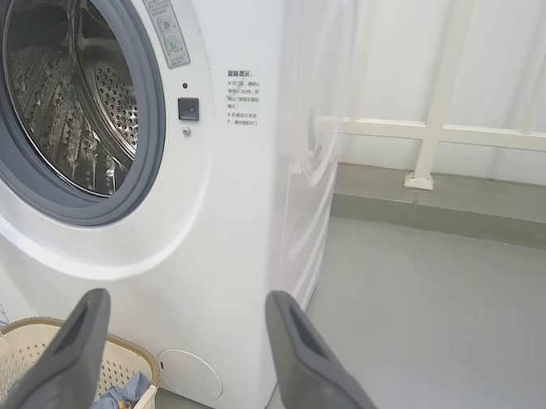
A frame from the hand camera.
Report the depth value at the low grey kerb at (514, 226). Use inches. 45.5 inches.
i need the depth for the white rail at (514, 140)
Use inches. 48.3 inches.
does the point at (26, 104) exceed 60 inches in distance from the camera Nope.
